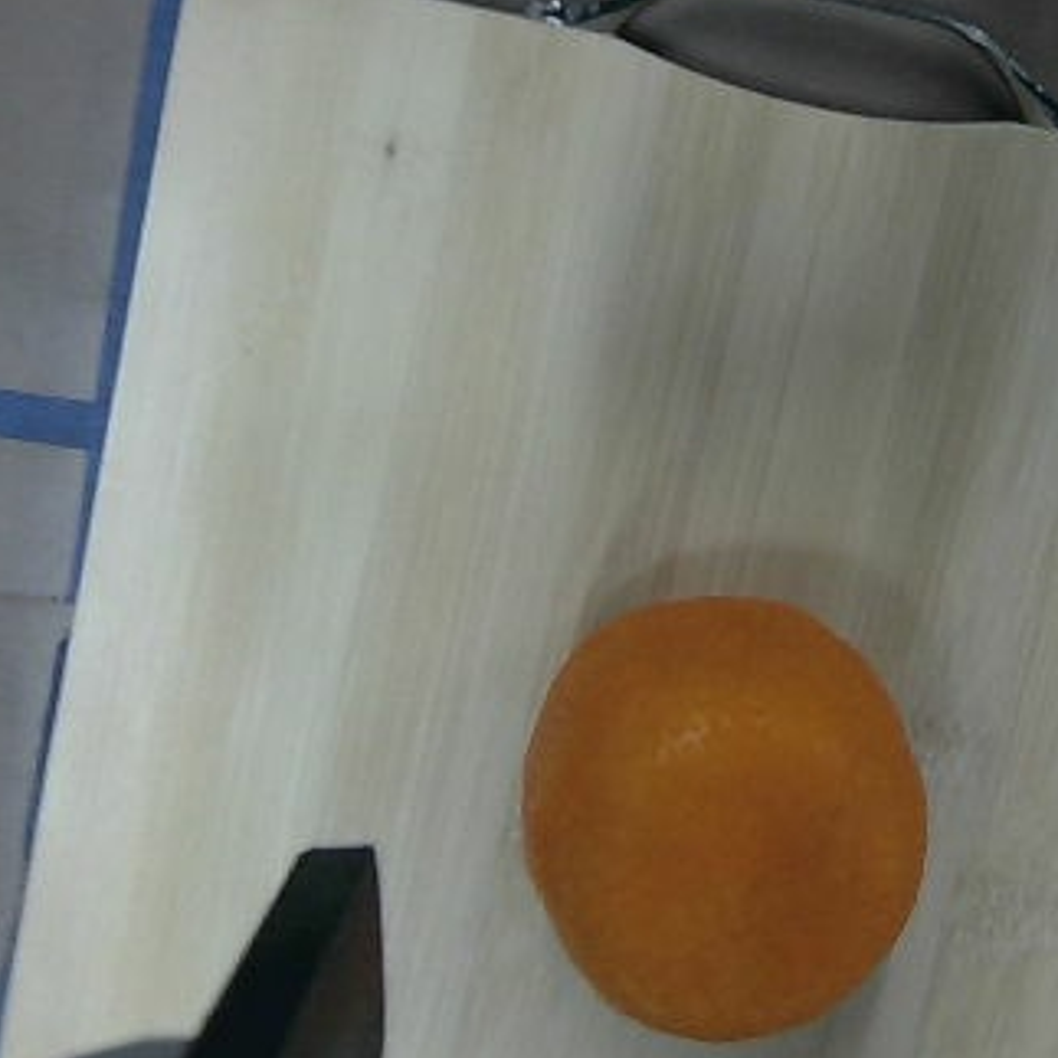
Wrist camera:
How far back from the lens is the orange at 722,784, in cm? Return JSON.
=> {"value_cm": 24.6}
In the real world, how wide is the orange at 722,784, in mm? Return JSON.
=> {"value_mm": 68}
